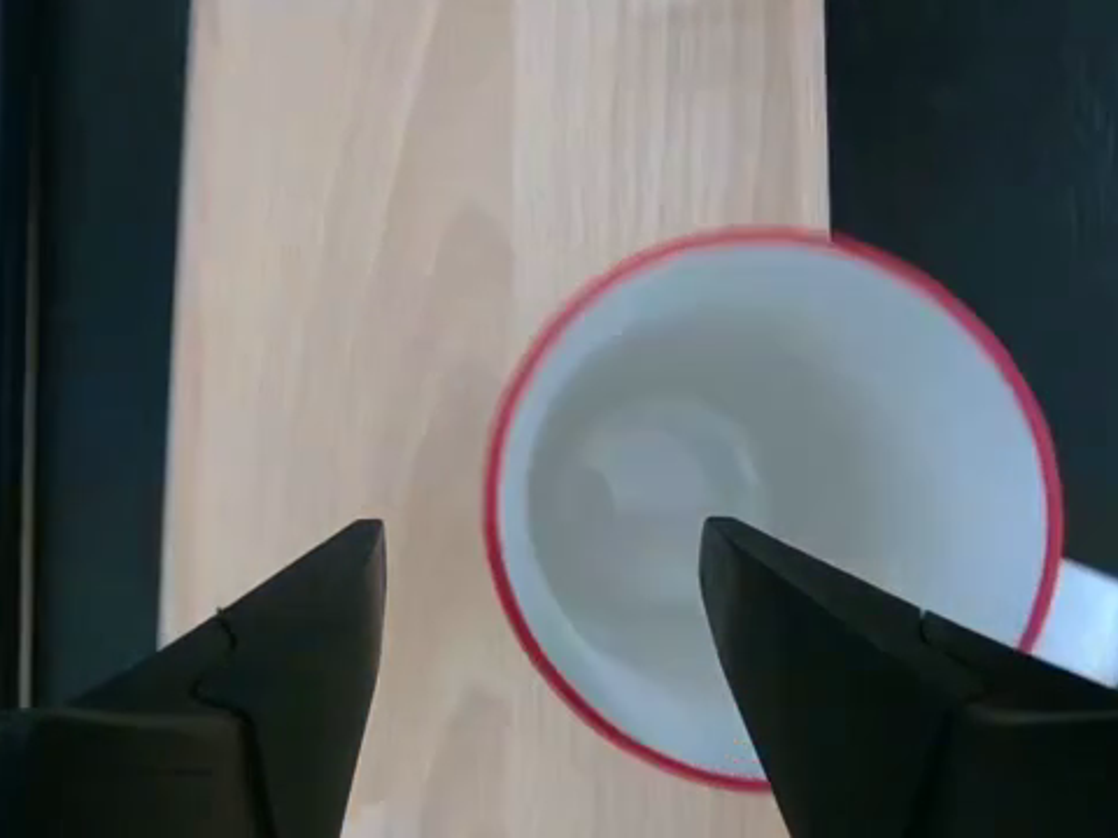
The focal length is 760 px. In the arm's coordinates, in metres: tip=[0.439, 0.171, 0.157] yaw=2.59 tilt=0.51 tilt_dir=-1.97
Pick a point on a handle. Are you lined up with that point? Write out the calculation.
Handle: pixel (1091, 618)
Going straight down, the gripper lands at: (548, 551)
Error right in the image ~ 0.167 m
Error up in the image ~ -0.022 m
Image right, in the arm's axes = (cos(yaw), sin(yaw)) = (cos(2.59), sin(2.59)) = (-0.852, 0.524)
Image up, in the arm's axes = (-sin(yaw), cos(yaw)) = (-0.524, -0.852)
Move = error right * image right + error up * image up = 0.167 * (-0.852, 0.524) + (-0.022) * (-0.524, -0.852) = (-0.131, 0.106) m
New position = tip + move = (0.439, 0.171) + (-0.131, 0.106) = (0.308, 0.277) m
Length of the move = sqrt((-0.131)**2 + 0.106**2) = 0.169 m
Lined up (within 0.02 m)? 0.169 >= 0.02, so no
